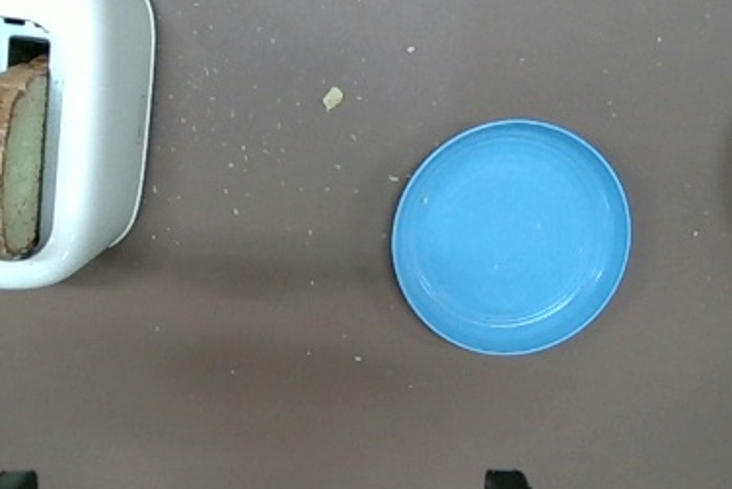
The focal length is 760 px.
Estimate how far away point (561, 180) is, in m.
0.628
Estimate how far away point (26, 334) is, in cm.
65.2
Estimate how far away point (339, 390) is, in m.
0.665
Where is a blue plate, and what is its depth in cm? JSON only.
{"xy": [511, 230], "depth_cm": 63.7}
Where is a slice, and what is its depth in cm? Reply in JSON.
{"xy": [8, 123], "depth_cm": 39.6}
